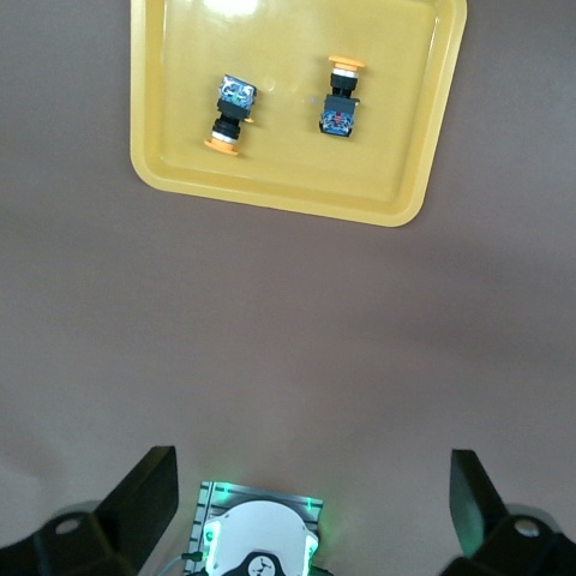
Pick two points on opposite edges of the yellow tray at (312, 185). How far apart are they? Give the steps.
True size ≈ 34.2 cm
Opposite edges: (130, 111), (443, 114)
Size in pixels = √((443 - 130)² + (114 - 111)²) = 313 px
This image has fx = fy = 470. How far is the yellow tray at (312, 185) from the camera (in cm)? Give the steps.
Depth = focal length × true size / size in pixels = 470 × 34.2 / 313 = 51.4 cm
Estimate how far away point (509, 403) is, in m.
0.702
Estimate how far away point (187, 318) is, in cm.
61.9
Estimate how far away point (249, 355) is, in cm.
64.6
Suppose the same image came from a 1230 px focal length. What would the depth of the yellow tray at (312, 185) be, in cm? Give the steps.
Depth = focal length × true size / size in pixels = 1230 × 34.2 / 313 = 134.4 cm
